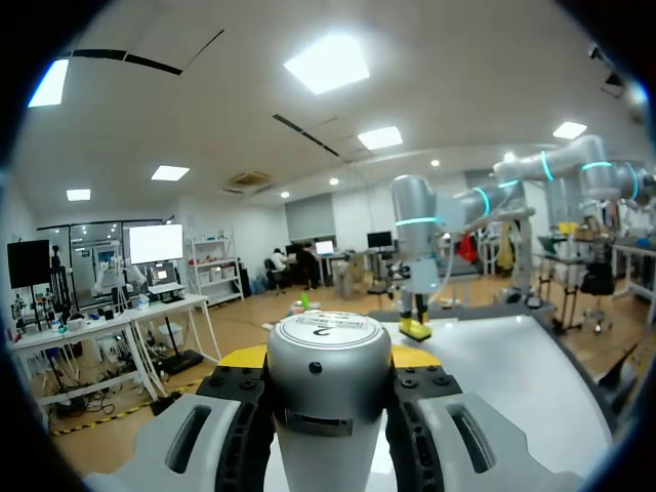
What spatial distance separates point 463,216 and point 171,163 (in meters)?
3.690

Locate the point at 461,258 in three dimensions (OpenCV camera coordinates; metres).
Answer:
(1.417, 0.057, 2.100)

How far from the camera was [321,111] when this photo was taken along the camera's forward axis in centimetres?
217.0

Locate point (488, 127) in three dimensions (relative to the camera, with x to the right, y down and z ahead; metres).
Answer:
(2.451, -1.993, 2.337)

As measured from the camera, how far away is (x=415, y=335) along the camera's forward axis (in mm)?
514

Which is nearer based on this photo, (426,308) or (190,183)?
(426,308)

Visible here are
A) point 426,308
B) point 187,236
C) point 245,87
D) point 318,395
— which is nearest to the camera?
point 318,395

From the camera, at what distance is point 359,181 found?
516.0cm

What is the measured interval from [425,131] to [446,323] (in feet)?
10.538

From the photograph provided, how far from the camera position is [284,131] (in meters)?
2.525

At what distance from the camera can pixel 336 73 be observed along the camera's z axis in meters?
1.428

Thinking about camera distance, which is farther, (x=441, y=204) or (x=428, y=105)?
(x=428, y=105)

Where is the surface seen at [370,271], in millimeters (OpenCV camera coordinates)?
(790, 370, 4545)

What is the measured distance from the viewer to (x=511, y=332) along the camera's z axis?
1.459ft

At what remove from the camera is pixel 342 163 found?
399.7cm

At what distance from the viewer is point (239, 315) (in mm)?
3518

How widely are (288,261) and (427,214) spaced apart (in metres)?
5.700

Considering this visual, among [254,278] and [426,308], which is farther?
[254,278]

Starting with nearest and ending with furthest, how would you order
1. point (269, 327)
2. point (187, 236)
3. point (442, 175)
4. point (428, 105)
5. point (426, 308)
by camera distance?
1. point (426, 308)
2. point (428, 105)
3. point (269, 327)
4. point (187, 236)
5. point (442, 175)

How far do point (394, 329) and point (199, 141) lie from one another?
9.946 ft

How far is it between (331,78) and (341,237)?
14.429 ft

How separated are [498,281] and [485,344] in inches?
155.10

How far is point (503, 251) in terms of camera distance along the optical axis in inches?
132.62
